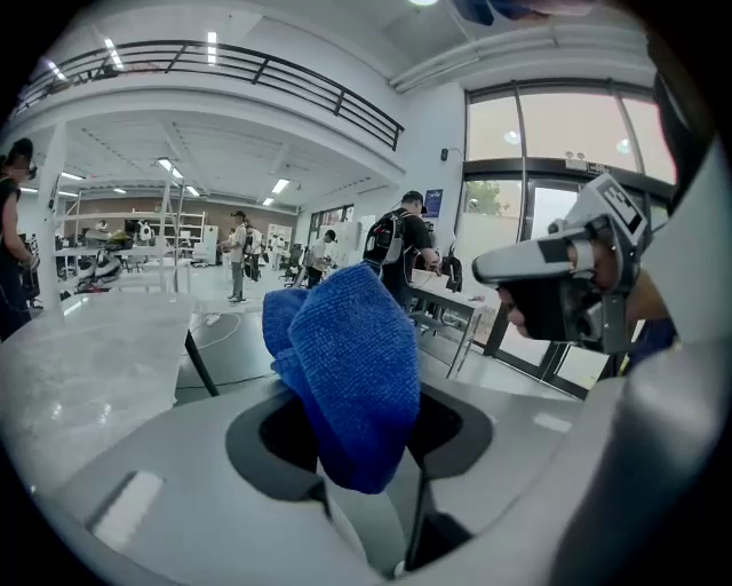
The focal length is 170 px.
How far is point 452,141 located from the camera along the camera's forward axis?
2063 millimetres

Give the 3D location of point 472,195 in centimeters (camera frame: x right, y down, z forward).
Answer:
(169.2, -148.7, 220.9)

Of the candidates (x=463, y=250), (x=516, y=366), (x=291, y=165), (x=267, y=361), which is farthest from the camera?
(x=291, y=165)

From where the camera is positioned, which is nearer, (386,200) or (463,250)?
(463,250)

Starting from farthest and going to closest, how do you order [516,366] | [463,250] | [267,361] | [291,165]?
[291,165], [463,250], [516,366], [267,361]

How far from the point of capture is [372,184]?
338.8 cm

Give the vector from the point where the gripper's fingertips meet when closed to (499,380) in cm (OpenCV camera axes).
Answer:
(149.6, 94.1, 138.6)

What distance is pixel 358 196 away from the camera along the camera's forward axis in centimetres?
383.7

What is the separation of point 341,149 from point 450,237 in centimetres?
195.8

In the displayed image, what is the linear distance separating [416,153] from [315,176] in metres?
2.38

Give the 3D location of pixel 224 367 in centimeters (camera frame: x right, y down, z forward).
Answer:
(-106.9, 59.4, 105.4)

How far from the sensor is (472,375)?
157.6 cm

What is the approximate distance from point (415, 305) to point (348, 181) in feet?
10.98

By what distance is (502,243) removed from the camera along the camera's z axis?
1.94 metres

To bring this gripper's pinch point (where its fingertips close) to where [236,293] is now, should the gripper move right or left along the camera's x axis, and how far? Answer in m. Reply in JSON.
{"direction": "left", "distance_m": 2.424}

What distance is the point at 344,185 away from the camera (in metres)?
4.04

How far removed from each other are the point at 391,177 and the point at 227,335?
3313 mm

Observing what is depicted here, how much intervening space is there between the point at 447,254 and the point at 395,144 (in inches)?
99.28

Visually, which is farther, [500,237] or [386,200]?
[386,200]

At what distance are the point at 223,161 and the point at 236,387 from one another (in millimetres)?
4375

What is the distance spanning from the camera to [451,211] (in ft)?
7.39

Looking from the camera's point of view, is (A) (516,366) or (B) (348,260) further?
(B) (348,260)

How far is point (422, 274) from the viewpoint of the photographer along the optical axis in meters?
1.83

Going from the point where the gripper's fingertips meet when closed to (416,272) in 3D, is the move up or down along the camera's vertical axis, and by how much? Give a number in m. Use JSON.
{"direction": "up", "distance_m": 0.254}

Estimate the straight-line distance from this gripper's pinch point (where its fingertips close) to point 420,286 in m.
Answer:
1.75

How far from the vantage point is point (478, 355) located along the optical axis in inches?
79.49

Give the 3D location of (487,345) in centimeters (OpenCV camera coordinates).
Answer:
(169.5, 73.9, 200.4)
